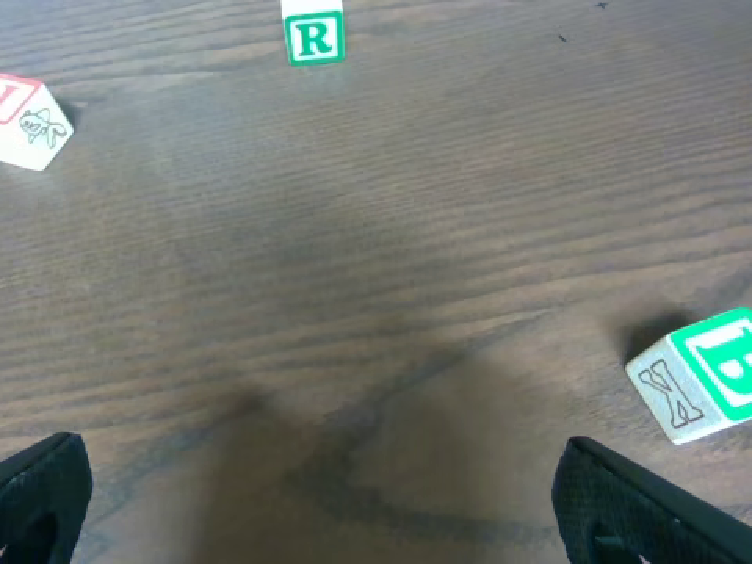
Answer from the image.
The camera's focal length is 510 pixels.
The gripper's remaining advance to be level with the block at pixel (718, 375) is 5.0 centimeters.
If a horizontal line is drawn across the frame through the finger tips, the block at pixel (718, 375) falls above it.
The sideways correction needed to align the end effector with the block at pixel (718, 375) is 11.8 centimeters to the right.
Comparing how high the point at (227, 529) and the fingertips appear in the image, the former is lower.
